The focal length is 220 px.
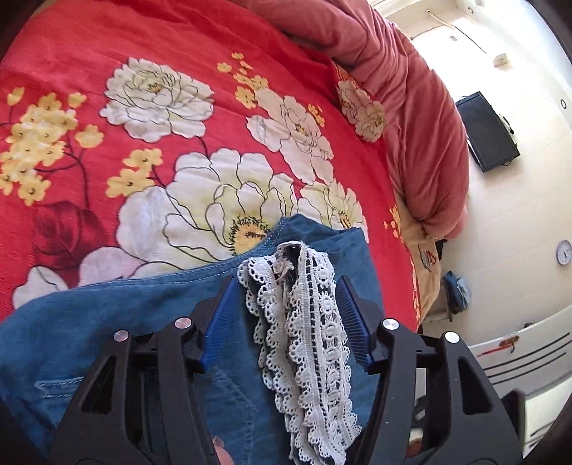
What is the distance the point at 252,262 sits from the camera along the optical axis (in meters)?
0.134

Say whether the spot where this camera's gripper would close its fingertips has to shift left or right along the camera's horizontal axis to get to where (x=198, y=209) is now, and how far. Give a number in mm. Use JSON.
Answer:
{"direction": "left", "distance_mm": 60}

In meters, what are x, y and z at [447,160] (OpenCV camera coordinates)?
(0.442, -0.188, 0.459)

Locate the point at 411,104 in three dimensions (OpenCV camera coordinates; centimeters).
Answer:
(35.9, -35.2, 47.7)

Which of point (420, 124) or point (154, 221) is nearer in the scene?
point (154, 221)

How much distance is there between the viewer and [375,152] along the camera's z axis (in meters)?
0.506

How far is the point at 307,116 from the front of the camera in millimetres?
320

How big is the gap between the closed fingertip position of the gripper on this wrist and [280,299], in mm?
9

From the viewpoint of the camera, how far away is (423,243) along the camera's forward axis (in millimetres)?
719

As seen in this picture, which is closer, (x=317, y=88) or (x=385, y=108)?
(x=317, y=88)

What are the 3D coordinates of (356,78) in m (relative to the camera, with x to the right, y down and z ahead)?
(0.171, -0.359, 0.418)

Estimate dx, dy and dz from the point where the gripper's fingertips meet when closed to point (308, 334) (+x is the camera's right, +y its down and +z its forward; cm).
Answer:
(1.3, 2.3, -1.9)

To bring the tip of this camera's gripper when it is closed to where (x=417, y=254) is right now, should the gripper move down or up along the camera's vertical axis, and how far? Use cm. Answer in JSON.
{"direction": "down", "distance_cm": 4.5}

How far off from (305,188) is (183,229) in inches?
6.08

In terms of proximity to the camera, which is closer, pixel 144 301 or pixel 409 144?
pixel 144 301

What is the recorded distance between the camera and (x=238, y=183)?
0.178 metres

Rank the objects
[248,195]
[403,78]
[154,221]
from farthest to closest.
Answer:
[403,78] → [248,195] → [154,221]

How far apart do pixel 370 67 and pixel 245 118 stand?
1.309ft

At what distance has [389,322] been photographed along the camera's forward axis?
0.255 ft

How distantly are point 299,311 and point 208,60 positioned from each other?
291 mm

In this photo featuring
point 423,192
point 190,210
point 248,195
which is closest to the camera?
point 190,210

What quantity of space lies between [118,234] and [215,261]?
2.58 inches

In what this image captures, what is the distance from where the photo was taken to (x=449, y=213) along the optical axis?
20.58 inches

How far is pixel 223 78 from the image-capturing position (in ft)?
0.693

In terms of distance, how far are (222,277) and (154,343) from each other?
6.0cm

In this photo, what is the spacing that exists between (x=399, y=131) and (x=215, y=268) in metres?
0.610

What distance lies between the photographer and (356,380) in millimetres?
175
